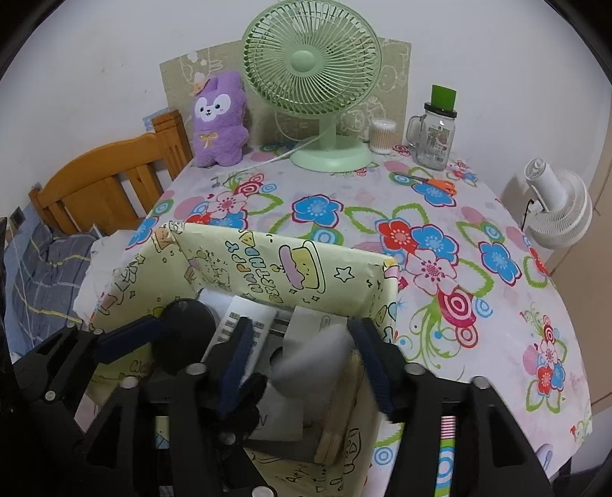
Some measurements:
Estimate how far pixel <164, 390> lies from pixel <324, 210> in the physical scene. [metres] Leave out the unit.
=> 0.305
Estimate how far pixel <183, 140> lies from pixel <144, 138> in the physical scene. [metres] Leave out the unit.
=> 0.119
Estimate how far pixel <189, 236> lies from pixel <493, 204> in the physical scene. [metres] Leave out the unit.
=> 0.507
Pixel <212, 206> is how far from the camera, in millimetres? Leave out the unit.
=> 366
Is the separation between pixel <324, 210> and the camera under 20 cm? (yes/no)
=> No.
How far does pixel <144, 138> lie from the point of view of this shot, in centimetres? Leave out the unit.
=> 47.0
